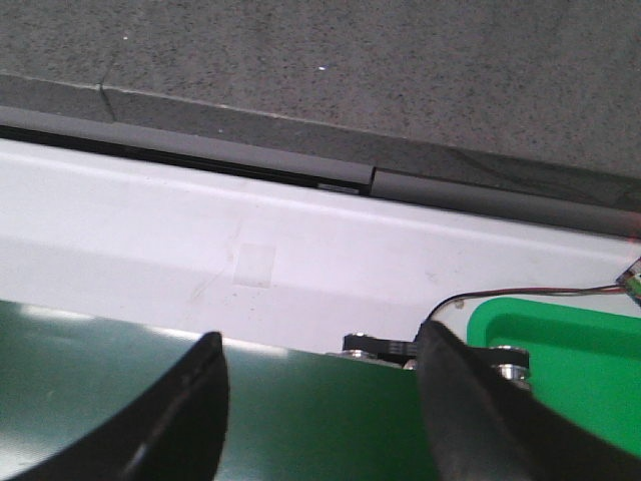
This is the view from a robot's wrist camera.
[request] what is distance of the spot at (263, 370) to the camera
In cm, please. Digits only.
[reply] 30.1
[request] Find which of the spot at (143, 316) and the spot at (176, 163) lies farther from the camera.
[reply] spot at (176, 163)
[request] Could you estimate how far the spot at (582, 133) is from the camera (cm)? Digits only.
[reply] 39.4
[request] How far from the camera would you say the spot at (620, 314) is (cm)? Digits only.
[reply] 41.3
